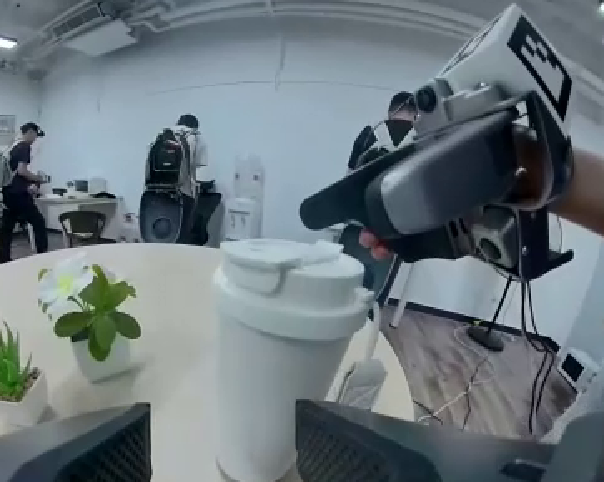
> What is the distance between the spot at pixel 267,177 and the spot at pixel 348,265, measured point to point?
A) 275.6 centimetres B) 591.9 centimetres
A
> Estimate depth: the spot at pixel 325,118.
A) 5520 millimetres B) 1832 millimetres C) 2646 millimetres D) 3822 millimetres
C
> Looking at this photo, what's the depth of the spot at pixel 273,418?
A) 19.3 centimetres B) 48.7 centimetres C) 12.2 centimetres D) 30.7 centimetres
C
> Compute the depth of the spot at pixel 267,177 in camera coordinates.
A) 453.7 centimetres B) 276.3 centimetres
B
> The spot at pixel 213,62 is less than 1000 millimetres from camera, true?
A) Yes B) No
B
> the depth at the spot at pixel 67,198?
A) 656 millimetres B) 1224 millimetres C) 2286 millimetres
C
